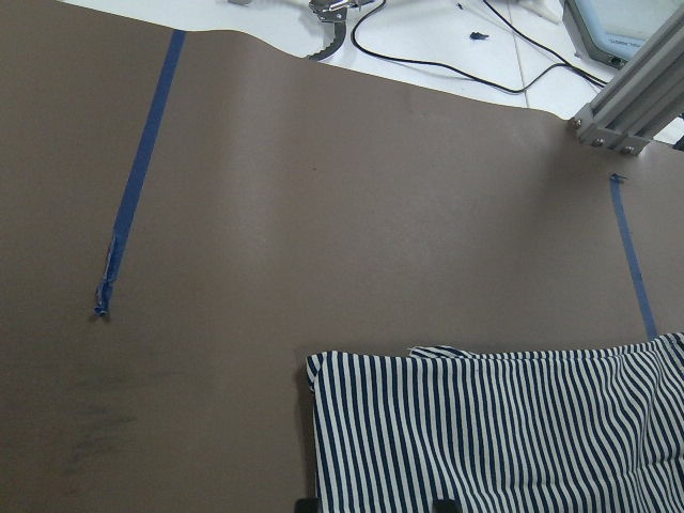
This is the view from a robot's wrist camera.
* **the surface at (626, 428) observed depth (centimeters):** 34
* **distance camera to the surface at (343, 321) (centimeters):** 33
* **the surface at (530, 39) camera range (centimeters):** 72
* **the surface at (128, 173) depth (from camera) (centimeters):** 34
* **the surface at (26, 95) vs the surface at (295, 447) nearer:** surface at (295, 447)
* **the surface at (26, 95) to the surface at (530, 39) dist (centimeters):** 66
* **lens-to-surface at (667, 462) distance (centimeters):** 34
